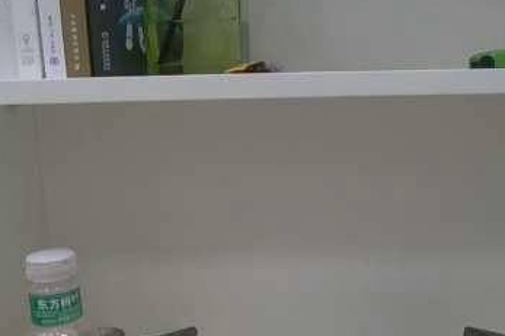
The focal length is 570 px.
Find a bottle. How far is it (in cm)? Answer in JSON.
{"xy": [194, 10], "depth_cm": 51.4}
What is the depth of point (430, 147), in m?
0.666
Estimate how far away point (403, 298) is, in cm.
70.1
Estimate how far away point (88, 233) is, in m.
0.683
